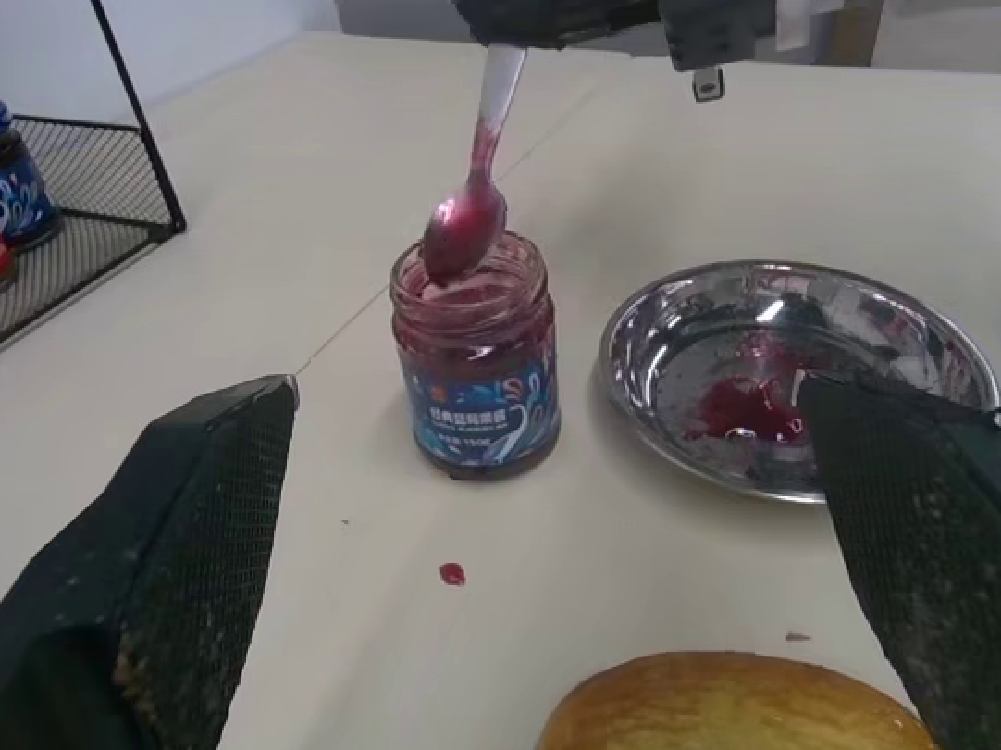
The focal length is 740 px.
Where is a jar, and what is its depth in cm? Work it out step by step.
Pixel: (474, 337)
Edge pixels: (404, 368), (554, 347)
Size in pixels = sqrt((554 - 404)**2 + (368 - 347)**2) = 151 px
True size ~ 5.2 cm
Distance from the camera = focal length * true size / size in pixels = 740 * 5.2 / 151 = 25.5 cm
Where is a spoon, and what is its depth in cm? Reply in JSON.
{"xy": [465, 226], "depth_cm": 24.0}
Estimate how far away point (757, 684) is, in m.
0.188
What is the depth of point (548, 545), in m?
0.252
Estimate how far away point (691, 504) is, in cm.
25.8
